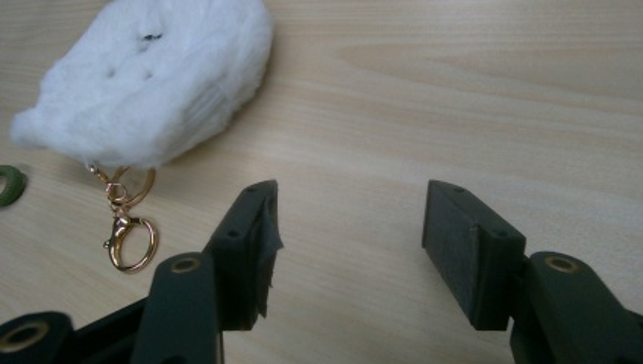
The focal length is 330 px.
Measured from the camera, the spot at pixel column 536, row 202 is 11 cm away.
The distance from the camera to the spot at pixel column 40, row 237 exceeds that to the spot at pixel column 542, row 244 by 7 cm.
In this photo, of the spot at pixel column 434, row 287 and the spot at pixel column 137, row 285, the one closer to the camera is the spot at pixel column 434, row 287.
From the viewpoint of this photo, the spot at pixel column 302, row 349 is 12 cm away.
The spot at pixel column 523, row 191 lies at roughly 12 cm from the camera.
